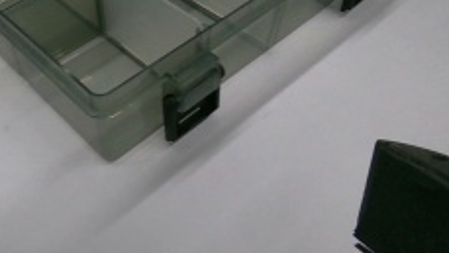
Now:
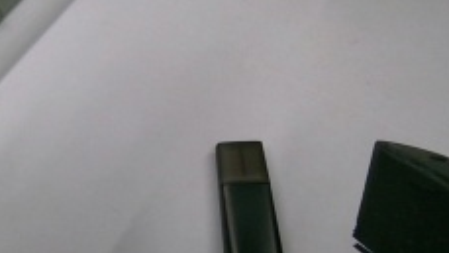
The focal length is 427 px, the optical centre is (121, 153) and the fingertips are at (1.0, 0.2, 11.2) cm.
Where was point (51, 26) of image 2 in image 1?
[318, 63]
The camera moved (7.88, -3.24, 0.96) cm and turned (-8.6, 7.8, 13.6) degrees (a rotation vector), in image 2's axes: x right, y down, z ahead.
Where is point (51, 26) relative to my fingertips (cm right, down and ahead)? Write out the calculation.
Same point in image 1: (318, 63)
Lens distortion: small
With the camera's turn undone = (318, 63) rotated by (8.6, -7.8, -13.6) degrees = (226, -38)
Shift in x = 226 − 51 = 175 px
Pixels from centre = 226 − 121 = 105 px
Depth = (focal length × move right − pixels from centre × move ahead) ÷ shift = (427 × 7.88 − 105 × 0.96) ÷ 175 = (3364.76 − 100.8) ÷ 175 = 3263.96 ÷ 175 = 18.7 cm
Right of the camera = (x − centre x) × depth ÷ focal length = (51 − 121) × 18.7 ÷ 427 = -3.1 cm
Down from the camera = (y − centre y) × depth ÷ focal length = (26 − 153) × 18.7 ÷ 427 = -5.6 cm
Offset = (right, down, depth) − fingertips = (-3.1, -5.6, 18.7) − (1.0, 0.2, 11.2) = (-4.1, -5.8, 7.5) cm
Between the fingers? no
